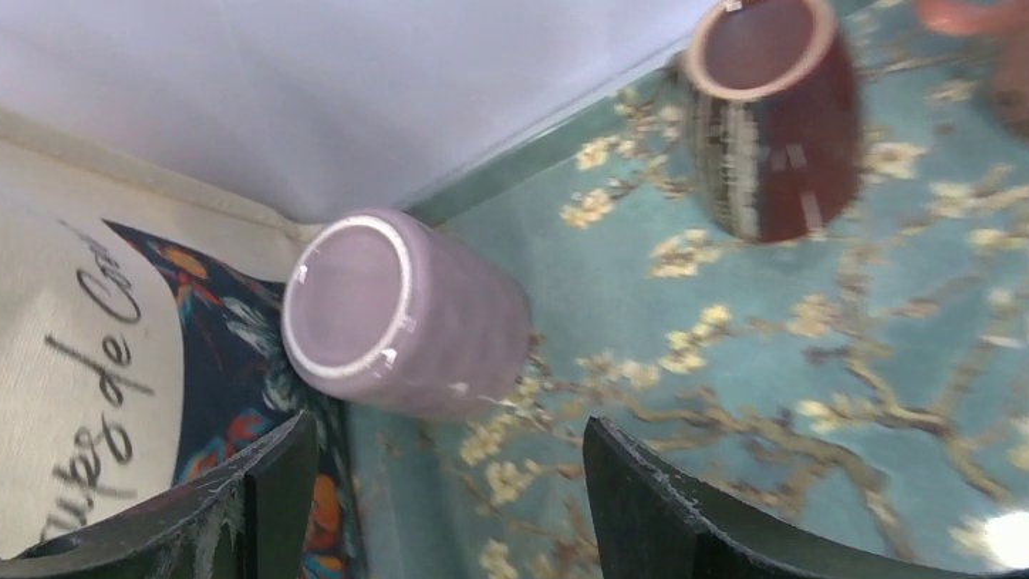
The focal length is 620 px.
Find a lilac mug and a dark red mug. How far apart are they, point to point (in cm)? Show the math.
Lilac mug: at (405, 335), depth ≈ 24.0 cm
Dark red mug: at (780, 120), depth ≈ 19.2 cm
Gap in the image plane ≈ 14.0 cm
Depth gap = 24.0 − 19.2 = 4.8 cm
Distance = √(gap in the image plane² + depth gap²) = √(14.0² + 4.8²) = 14.8 cm
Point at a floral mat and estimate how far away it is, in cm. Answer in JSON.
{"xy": [746, 370], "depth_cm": 25.2}
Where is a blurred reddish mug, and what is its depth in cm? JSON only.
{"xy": [1022, 64], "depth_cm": 20.3}
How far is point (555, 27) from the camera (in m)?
0.30
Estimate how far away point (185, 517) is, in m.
0.09
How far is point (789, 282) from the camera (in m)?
0.25
